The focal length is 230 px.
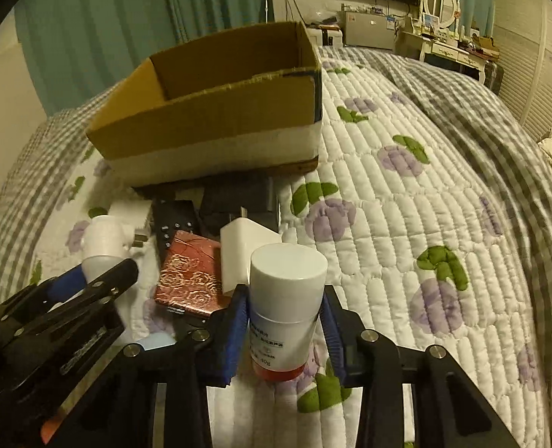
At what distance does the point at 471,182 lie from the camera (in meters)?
0.170

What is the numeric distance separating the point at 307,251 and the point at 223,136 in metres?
0.120

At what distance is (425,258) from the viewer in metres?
0.153

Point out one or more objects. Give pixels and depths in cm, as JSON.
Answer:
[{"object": "light blue case", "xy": [156, 342], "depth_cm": 13.4}, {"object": "white charger", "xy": [243, 249], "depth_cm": 15.3}, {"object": "flowered quilt", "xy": [418, 241], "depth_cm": 16.0}, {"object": "red patterned case", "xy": [190, 275], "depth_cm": 16.1}, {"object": "white bottle", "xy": [285, 302], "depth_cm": 8.9}]

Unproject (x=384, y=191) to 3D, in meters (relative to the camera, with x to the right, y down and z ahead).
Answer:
(0.095, -0.029, 0.191)

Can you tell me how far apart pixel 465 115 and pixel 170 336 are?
402 mm

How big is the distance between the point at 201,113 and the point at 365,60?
0.444m

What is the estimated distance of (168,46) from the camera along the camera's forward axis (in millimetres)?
1468

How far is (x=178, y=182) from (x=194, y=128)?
0.081 m

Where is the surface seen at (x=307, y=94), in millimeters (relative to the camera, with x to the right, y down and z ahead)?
(21, -92, 147)

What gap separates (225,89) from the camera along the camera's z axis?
13.9cm

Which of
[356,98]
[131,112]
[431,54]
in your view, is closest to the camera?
[131,112]

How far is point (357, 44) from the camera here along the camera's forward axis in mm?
1300

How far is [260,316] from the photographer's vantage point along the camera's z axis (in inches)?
3.80

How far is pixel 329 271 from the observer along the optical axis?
0.558 feet

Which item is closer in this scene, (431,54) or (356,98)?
(356,98)

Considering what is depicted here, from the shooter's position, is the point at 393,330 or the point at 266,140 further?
the point at 266,140

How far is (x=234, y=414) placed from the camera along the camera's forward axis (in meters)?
0.115
